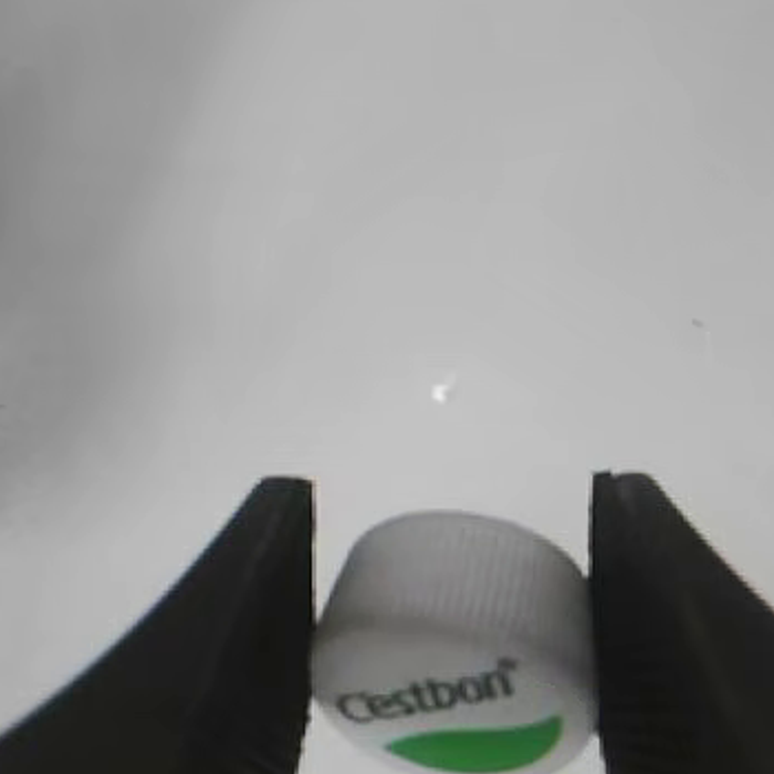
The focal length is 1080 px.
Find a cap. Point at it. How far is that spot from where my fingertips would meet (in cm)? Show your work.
Where the fingertips would meet: at (457, 555), depth ≈ 12.1 cm
Cap: at (456, 646), depth ≈ 10.2 cm
Ahead = object depth − fingertip depth = 10.2 − 12.1 = -1.9 cm
Right of the fingertips ≈ 0.0 cm
Down from the fingertips ≈ 0.4 cm
Total distance = √(ahead² + right² + down²) = √((-1.9)² + 0.0² + 0.4²) = 1.9 cm
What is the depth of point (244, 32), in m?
0.268
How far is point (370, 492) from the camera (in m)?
0.276
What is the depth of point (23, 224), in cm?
28.2
